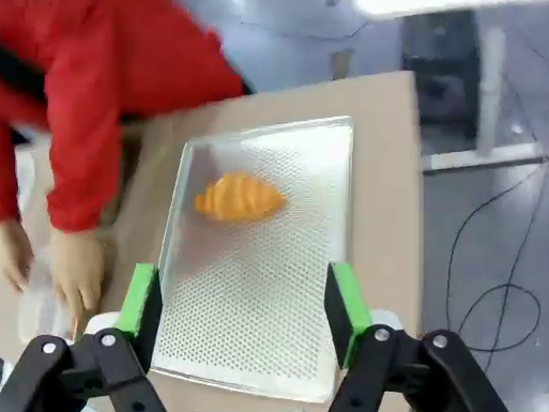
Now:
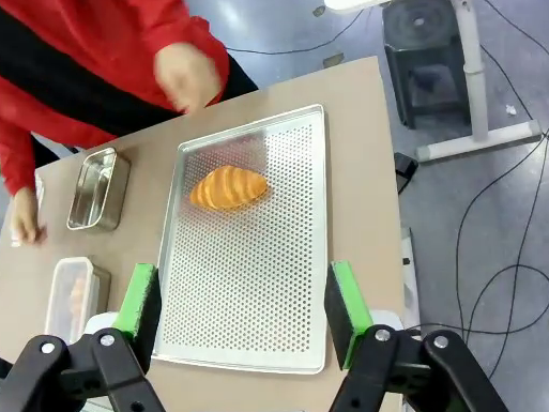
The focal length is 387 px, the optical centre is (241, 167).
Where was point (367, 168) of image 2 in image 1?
[391, 194]
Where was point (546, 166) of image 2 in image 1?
[545, 189]
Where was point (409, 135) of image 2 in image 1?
hidden
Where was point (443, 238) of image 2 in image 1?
[437, 250]
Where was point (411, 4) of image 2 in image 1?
hidden
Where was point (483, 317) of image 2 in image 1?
[470, 333]
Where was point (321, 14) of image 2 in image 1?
[333, 5]
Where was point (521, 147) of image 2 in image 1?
[523, 167]
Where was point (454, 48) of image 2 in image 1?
[471, 63]
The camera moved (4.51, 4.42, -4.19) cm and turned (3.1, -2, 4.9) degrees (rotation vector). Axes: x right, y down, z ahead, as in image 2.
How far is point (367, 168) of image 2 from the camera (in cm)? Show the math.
In image 1: (391, 194)
Lens distortion: too large to triangulate
Depth by eye ≈ 53.3 cm
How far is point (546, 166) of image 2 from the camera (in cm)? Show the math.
In image 1: (545, 189)
Lens distortion: too large to triangulate
Depth by eye ≈ 107.4 cm
